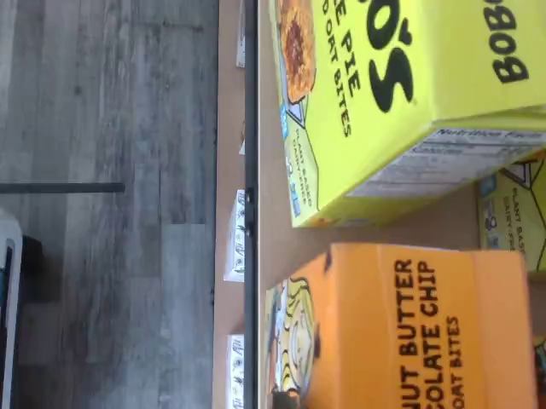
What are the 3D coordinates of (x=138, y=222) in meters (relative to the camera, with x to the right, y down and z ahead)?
(-0.267, 0.017, 0.972)

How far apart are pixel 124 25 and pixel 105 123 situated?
0.713ft

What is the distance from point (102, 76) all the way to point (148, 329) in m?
0.502

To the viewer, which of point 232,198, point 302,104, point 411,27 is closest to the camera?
point 411,27

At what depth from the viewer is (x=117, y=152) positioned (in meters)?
0.994

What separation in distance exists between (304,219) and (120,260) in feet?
2.523

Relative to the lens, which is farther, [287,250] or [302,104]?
[287,250]

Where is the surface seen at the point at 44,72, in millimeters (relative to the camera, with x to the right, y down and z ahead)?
(-458, -276, 1008)

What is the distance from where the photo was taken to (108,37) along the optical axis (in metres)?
1.044

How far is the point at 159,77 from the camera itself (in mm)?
1042

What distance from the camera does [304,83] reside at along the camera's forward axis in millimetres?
230

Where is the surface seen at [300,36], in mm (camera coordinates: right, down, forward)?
(9, -79, 230)

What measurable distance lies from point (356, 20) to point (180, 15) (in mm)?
999

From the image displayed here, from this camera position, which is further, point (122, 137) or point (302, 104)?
point (122, 137)

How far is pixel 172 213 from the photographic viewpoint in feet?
3.233

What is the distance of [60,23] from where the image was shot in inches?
40.77

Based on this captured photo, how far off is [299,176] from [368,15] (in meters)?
0.100

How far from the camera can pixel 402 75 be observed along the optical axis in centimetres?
14.7

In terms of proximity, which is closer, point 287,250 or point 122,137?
point 287,250

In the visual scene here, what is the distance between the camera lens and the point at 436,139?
0.473 ft

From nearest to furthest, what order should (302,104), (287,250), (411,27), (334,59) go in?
1. (411,27)
2. (334,59)
3. (302,104)
4. (287,250)

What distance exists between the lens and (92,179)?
38.42 inches

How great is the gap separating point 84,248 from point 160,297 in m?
0.167
